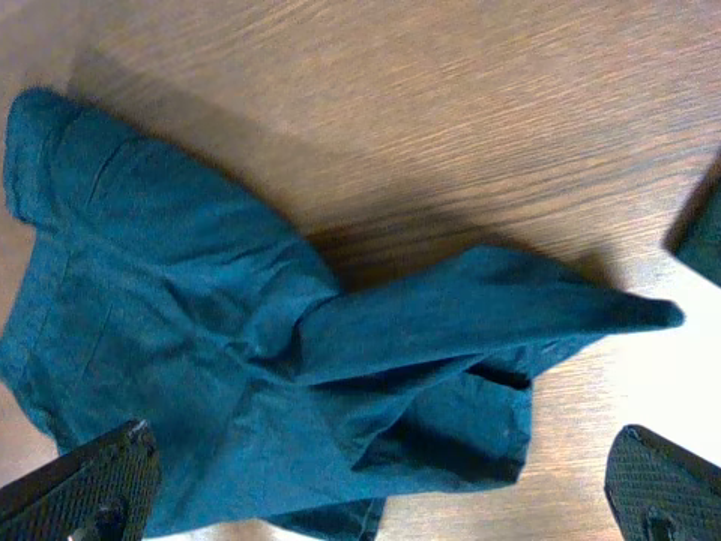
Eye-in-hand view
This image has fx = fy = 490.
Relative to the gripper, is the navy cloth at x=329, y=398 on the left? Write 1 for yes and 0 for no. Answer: 1
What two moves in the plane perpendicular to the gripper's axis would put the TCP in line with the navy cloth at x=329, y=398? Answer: left by 1.3 inches, then down by 4.6 inches
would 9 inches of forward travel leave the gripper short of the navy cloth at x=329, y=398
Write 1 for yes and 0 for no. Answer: 0
